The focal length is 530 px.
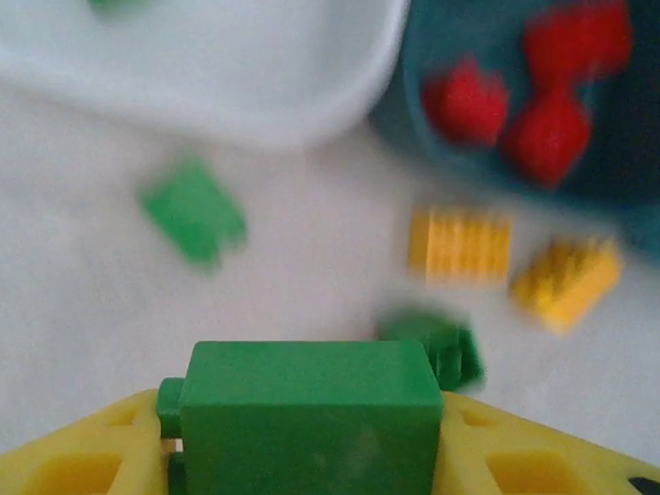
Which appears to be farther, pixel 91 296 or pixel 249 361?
pixel 91 296

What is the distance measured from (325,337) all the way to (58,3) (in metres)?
0.19

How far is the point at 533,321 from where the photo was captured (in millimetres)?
312

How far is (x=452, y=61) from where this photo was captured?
273mm

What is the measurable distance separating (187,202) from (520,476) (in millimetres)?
182

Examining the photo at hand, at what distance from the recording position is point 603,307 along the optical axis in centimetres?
33.0

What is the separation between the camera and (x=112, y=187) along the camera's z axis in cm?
22.6

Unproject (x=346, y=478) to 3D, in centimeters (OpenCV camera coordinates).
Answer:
(0.2, 3.3, 7.7)

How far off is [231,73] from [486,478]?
21.0 centimetres

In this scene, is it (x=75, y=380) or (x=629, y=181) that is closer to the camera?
(x=75, y=380)

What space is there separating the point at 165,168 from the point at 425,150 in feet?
0.37

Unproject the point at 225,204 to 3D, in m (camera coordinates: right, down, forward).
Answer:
(-0.046, -0.019, 0.229)

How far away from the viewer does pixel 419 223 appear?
0.887 feet

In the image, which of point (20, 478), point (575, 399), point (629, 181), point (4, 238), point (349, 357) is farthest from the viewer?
point (575, 399)

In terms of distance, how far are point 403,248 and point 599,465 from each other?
0.695ft

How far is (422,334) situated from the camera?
0.25 meters

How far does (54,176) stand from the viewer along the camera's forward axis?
0.712ft

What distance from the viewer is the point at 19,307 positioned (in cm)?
21.8

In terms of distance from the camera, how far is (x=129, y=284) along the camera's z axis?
0.23 metres

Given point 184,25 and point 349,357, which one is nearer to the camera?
point 349,357

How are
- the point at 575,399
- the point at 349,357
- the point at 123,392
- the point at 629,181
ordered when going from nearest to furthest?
the point at 349,357 → the point at 123,392 → the point at 629,181 → the point at 575,399

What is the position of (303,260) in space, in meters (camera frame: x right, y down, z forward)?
(-0.013, 0.006, 0.260)

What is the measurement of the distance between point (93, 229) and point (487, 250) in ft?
0.62
